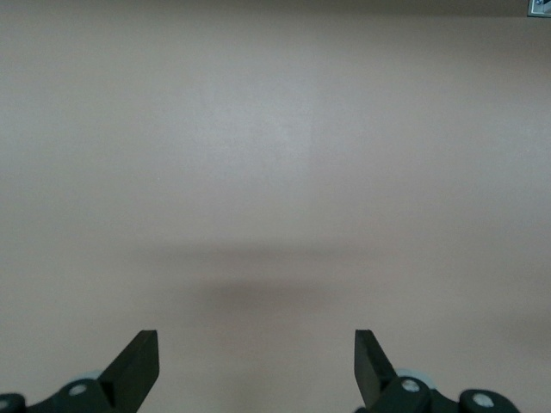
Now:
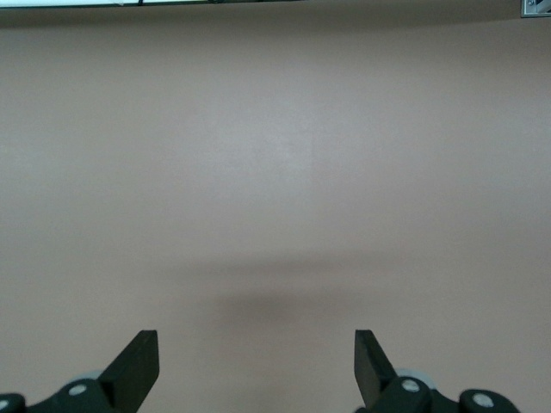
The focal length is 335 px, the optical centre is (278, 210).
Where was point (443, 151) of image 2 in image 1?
[441, 146]
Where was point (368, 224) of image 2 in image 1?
[362, 214]
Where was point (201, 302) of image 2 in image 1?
[186, 285]
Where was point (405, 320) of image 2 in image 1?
[391, 312]
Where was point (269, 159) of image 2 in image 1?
[266, 141]
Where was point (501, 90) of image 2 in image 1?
[502, 88]
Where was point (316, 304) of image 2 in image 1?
[304, 292]
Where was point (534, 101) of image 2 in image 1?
[532, 102]
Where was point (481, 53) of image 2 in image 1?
[486, 49]
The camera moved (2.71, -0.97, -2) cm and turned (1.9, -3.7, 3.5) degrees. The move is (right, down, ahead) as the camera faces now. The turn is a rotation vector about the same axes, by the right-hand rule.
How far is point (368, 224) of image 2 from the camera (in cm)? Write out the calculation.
Match in image 1: (362, 214)
Lens distortion: small
Without the rotation = (362, 214) rotated by (-1.9, 3.7, -3.5) degrees = (386, 219)
Shift in x = 386 − 368 = 18 px
Pixels from centre = 386 − 278 = 108 px
Depth = (focal length × move right − pixels from centre × move ahead) ÷ shift = (335 × 2.71 − 108 × (-2)) ÷ 18 = (907.85 − (-216)) ÷ 18 = 1123.85 ÷ 18 = 62.4 cm
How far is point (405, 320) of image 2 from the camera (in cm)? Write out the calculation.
Match in image 1: (391, 312)
Lens distortion: small
Without the rotation = (391, 312) rotated by (-1.9, 3.7, -3.5) degrees = (424, 319)
Shift in x = 424 − 405 = 19 px
Pixels from centre = 424 − 278 = 146 px
Depth = (focal length × move right − pixels from centre × move ahead) ÷ shift = (335 × 2.71 − 146 × (-2)) ÷ 19 = (907.85 − (-292)) ÷ 19 = 1199.85 ÷ 19 = 63.1 cm
